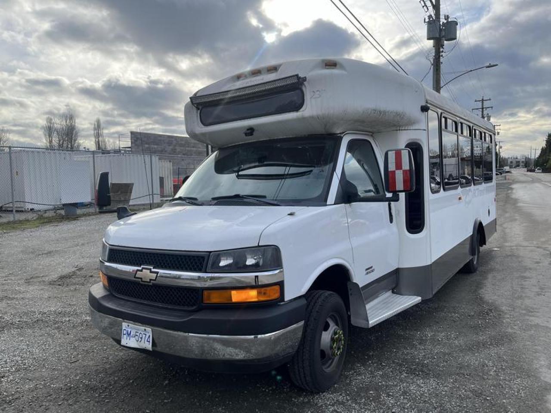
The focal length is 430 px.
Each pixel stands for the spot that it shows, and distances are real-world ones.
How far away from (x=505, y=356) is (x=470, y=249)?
3.19 meters

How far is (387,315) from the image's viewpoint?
4020 millimetres

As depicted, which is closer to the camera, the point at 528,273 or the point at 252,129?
the point at 252,129

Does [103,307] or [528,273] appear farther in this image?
[528,273]

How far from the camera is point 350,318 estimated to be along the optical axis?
12.8ft

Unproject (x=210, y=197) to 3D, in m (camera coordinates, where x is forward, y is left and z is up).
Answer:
(4.07, 0.61, 0.08)

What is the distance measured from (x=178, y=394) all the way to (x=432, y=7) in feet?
72.1

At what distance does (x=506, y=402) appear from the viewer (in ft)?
10.9

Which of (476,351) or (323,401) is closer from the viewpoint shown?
(323,401)

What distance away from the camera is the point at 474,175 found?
7.18 metres

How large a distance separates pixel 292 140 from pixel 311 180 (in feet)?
1.98

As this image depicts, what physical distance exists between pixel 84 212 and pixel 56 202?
65.2 inches

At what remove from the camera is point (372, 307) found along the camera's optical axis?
4211 mm

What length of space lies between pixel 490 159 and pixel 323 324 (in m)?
7.06

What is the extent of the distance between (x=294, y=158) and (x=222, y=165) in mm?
849

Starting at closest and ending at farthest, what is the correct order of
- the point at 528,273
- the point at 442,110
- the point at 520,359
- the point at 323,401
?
the point at 323,401, the point at 520,359, the point at 442,110, the point at 528,273

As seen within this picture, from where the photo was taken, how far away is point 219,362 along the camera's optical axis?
289cm

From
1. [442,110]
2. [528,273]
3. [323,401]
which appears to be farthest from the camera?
[528,273]

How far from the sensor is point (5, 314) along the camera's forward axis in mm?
5520

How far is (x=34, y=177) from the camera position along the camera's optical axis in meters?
17.7

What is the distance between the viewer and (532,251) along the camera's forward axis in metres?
9.05

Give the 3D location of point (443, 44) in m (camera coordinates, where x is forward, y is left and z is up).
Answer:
(21.70, -8.42, 8.16)

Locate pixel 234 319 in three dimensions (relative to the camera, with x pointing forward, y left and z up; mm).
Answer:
(2820, 268, -737)
